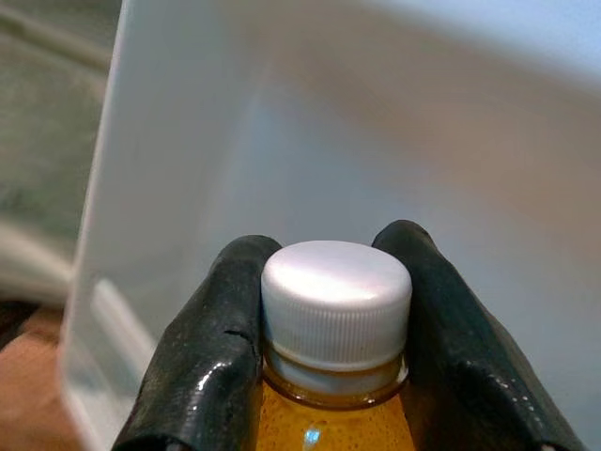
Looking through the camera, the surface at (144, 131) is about 202 mm away.
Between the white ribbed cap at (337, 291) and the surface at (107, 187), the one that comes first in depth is the white ribbed cap at (337, 291).
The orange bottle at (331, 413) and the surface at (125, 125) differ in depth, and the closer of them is the orange bottle at (331, 413).
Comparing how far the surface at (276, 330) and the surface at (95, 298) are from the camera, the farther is the surface at (95, 298).
